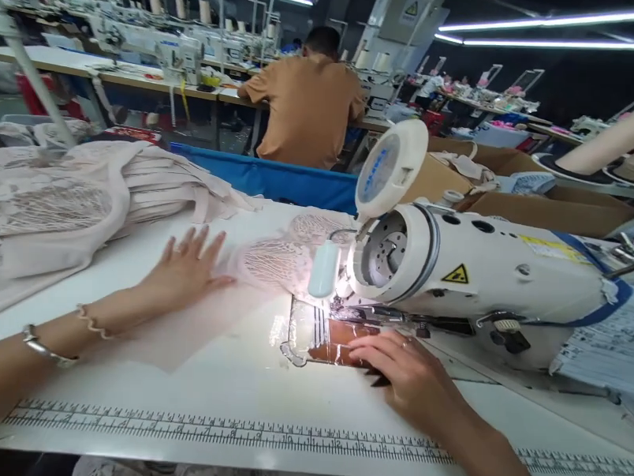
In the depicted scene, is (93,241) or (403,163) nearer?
(403,163)

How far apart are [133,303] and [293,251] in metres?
0.26

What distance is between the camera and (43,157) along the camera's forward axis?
324 millimetres

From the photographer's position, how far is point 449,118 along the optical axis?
18.259 feet

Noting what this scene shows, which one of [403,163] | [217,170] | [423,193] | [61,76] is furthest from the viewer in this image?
[61,76]

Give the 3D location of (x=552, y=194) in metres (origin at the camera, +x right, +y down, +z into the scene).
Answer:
(0.598, -0.146, 0.750)

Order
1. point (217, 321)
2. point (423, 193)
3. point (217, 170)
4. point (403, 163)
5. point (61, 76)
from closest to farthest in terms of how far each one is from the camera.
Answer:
point (403, 163), point (217, 321), point (423, 193), point (217, 170), point (61, 76)

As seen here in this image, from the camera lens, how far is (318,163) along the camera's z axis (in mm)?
1262

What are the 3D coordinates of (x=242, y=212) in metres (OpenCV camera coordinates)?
(-0.160, -0.072, 0.509)

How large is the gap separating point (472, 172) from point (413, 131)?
23.97 inches

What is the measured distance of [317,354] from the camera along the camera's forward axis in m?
0.32

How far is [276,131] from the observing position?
3.892ft

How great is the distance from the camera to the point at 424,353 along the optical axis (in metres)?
0.28

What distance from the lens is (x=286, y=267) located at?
40.1 cm

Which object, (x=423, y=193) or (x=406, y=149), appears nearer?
(x=406, y=149)

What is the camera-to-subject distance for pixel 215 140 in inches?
71.46

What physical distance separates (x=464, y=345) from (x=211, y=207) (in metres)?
0.53

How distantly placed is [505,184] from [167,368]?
959mm

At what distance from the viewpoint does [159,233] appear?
40.5cm

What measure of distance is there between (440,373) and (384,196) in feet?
0.80

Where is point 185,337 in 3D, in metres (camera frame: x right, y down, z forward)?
(-0.158, 0.158, 0.271)

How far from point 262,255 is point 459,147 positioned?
0.69m

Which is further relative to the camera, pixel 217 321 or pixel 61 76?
pixel 61 76
